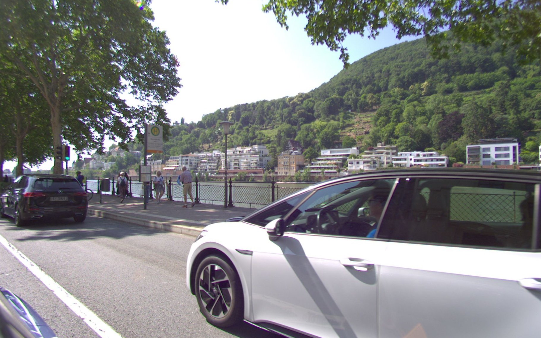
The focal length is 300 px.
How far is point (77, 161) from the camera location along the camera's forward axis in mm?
30709

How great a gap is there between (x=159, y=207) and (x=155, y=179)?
4.61 feet

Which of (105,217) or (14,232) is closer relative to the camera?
(14,232)

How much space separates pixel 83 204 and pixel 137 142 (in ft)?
53.2

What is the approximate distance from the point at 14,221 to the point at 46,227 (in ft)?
2.88

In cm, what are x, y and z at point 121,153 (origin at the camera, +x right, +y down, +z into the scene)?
(-1180, -125, 2315)

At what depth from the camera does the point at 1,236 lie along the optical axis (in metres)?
7.19

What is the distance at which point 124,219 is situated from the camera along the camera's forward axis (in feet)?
32.6

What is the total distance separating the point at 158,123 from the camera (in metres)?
22.8

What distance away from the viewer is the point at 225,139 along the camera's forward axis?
12747 millimetres

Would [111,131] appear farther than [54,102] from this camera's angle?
Yes

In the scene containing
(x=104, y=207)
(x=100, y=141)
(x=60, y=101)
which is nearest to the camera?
(x=104, y=207)

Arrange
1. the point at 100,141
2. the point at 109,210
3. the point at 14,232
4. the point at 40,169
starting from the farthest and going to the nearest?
the point at 40,169 → the point at 100,141 → the point at 109,210 → the point at 14,232

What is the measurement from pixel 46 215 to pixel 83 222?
4.33 ft

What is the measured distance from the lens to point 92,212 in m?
8.91

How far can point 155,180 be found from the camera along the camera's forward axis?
14999 mm

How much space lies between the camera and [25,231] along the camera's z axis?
26.4ft

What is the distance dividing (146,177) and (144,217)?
7.54 feet

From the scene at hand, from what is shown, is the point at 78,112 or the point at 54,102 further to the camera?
the point at 78,112

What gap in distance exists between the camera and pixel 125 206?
601 inches

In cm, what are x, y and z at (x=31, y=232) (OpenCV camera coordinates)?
(-648, 168, 787)

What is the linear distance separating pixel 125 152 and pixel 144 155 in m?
12.7

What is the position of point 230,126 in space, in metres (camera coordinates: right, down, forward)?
(-1.73, -1.83, 12.98)
